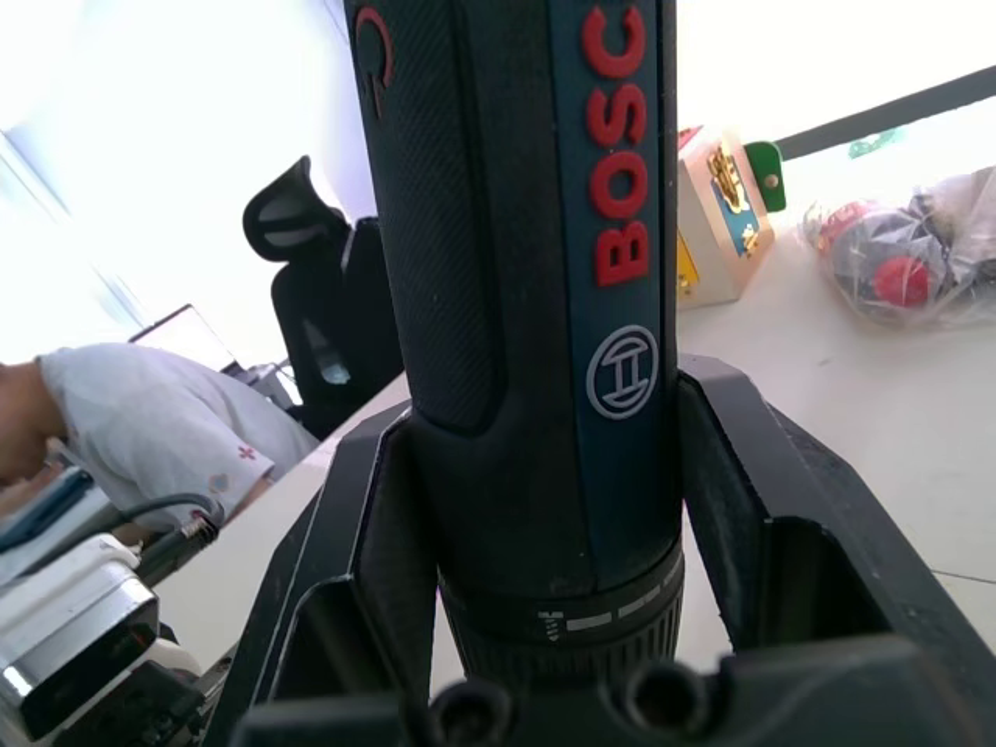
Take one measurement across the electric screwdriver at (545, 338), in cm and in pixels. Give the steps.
True span ≈ 3.3 cm
Edge pixels: (402, 342), (672, 335)
Span in the image = sqrt((672 - 402)^2 + (342 - 335)^2) = 270 px
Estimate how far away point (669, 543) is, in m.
0.084
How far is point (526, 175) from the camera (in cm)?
6.1
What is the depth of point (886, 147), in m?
0.630
